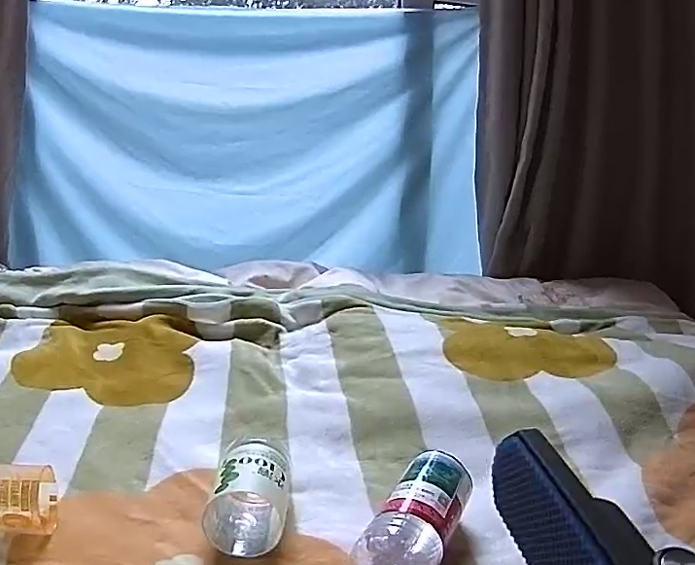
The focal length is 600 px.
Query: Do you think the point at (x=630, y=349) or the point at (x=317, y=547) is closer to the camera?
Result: the point at (x=317, y=547)
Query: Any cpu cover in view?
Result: no
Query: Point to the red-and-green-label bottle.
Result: (x=418, y=522)
